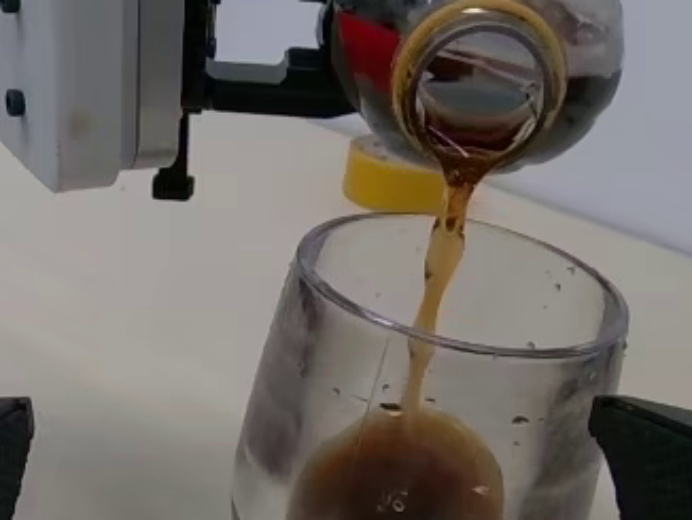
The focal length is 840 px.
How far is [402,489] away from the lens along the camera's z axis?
0.484 ft

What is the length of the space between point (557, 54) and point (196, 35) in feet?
0.279

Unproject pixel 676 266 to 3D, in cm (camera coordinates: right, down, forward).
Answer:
(23.5, 0.7, 63.9)

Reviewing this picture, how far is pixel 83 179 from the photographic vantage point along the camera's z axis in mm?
164

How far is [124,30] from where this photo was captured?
15.7cm

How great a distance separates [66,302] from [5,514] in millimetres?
382

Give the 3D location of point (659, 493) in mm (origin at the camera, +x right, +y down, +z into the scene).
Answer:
(33, 25, 93)

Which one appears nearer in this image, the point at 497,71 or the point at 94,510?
the point at 497,71

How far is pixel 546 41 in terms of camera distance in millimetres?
149

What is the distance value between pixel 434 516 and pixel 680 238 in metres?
0.558

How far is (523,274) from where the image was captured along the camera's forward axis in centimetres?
17.6

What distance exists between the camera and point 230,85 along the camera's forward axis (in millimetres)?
215

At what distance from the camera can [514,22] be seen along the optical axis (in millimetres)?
148

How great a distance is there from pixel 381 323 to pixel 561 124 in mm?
49

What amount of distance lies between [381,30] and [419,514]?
3.58 inches

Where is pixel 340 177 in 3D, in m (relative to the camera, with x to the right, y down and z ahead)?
(-0.005, -0.066, 0.698)

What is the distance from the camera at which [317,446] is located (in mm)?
153

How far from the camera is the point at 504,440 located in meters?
0.144

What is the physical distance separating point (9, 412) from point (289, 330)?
0.075m
